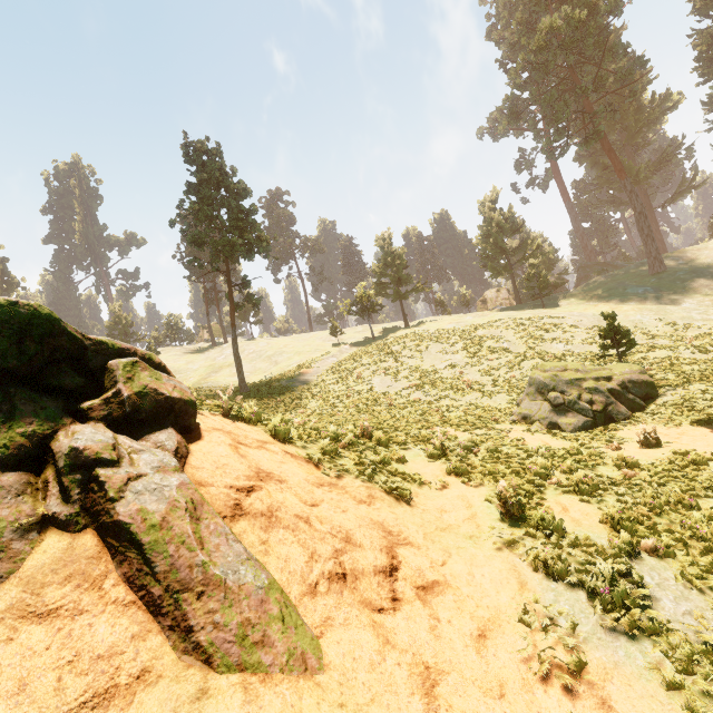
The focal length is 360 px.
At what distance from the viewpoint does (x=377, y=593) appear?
5.72 metres

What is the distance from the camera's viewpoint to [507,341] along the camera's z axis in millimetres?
29922

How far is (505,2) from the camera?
62.8 m

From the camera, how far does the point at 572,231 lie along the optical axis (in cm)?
7738

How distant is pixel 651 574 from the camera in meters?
6.38

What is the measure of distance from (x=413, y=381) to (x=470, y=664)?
21.6 m

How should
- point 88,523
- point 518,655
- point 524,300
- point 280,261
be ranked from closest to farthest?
point 88,523 < point 518,655 < point 524,300 < point 280,261

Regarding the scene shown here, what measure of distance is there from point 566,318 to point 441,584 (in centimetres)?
3389

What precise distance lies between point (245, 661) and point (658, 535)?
8.25 metres

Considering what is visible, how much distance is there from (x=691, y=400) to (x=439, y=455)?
11723mm

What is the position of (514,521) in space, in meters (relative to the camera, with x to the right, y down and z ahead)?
(3.51, 3.69, 7.95)

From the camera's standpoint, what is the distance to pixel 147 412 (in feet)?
20.7

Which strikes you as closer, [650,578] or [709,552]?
[650,578]

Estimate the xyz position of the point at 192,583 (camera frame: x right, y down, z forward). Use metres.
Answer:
(-2.00, 2.76, 4.35)

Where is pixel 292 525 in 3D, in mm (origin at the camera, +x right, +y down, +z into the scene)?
(-1105, 2913, 6152)

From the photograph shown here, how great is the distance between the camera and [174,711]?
11.5ft

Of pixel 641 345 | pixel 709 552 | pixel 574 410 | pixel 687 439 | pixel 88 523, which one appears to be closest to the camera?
pixel 88 523

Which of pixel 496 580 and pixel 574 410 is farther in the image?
pixel 574 410

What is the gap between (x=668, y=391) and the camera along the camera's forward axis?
52.7 ft

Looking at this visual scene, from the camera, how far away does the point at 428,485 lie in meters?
9.82

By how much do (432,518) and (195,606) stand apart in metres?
5.35

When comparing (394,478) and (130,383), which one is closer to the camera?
(130,383)

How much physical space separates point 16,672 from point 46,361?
4185 millimetres
